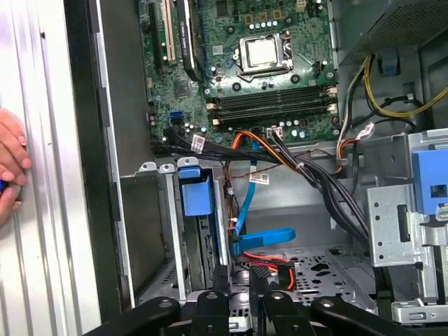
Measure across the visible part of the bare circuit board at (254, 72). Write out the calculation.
Actual size ≈ 24.8 cm
Opposite edges: (145, 72), (336, 72)
Apparent size = 336 - 145 = 191 px
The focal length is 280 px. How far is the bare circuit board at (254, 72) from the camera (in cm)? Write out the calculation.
Depth = focal length × actual size / apparent size = 280 × 24.8 / 191 = 36.4 cm
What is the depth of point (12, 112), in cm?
41.4
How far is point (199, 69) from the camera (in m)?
0.328
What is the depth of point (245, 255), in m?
0.281
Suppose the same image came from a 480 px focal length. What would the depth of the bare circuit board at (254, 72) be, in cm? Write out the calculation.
Depth = focal length × actual size / apparent size = 480 × 24.8 / 191 = 62.3 cm
